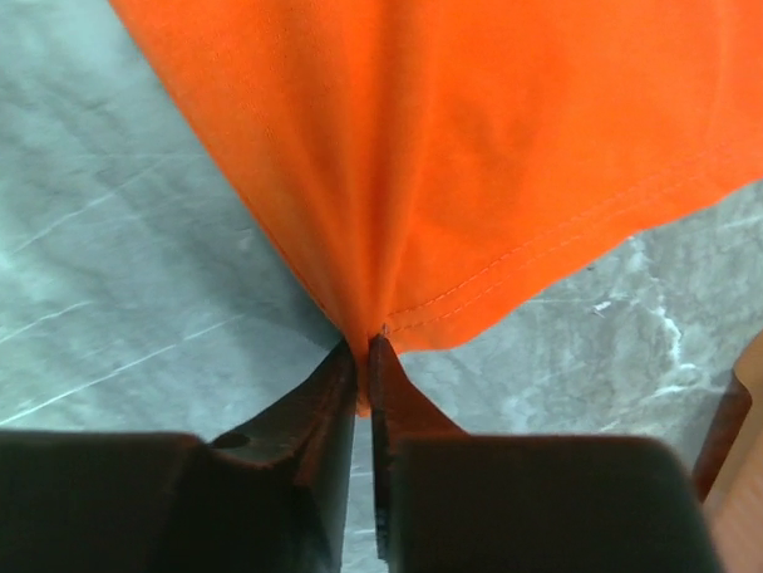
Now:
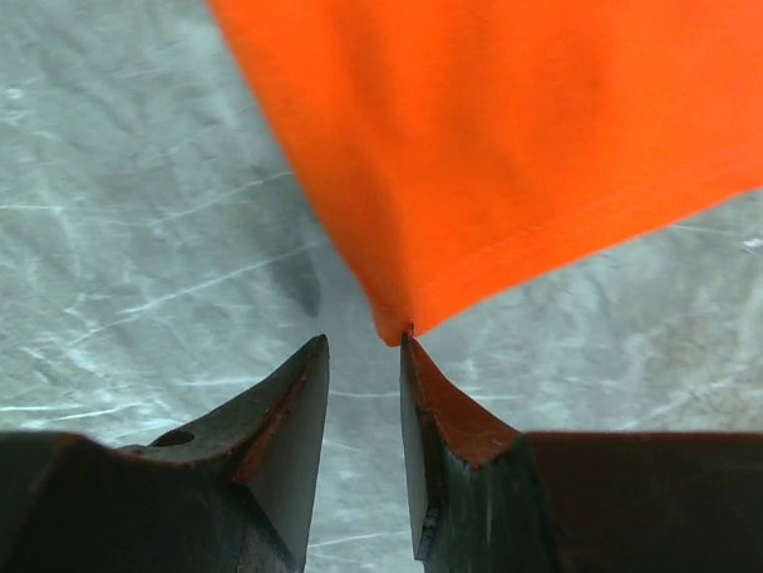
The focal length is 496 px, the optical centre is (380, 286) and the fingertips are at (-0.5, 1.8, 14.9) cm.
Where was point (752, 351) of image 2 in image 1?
[631, 395]
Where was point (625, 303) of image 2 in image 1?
[489, 372]
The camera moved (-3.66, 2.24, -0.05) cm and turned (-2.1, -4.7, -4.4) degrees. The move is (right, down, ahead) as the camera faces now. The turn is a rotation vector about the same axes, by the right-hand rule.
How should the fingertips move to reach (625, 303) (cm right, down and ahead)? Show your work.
In image 1: (489, 372)
Lens distortion: small
Without the rotation = (489, 372) rotated by (2.1, 4.7, 4.4) degrees = (525, 365)
Disparity in x = 525 − 625 = -100 px
Pixels from centre = 525 − 380 = 145 px
Depth = (focal length × move right − pixels from centre × move ahead) / disparity = (496 × (-3.66) − 145 × (-0.05)) / (-100) = (-1815.36 − (-7.25)) / (-100) = -1808.11 / (-100) = 18.1 cm
Right of the camera = (x − centre x) × depth / focal length = (625 − 380) × 18.1 / 496 = 8.9 cm
Down from the camera = (y − centre y) × depth / focal length = (303 − 286) × 18.1 / 496 = 0.6 cm
Offset = (right, down, depth) − fingertips = (8.9, 0.6, 18.1) − (-0.5, 1.8, 14.9) = (9.4, -1.2, 3.2) cm
Between the fingers? no
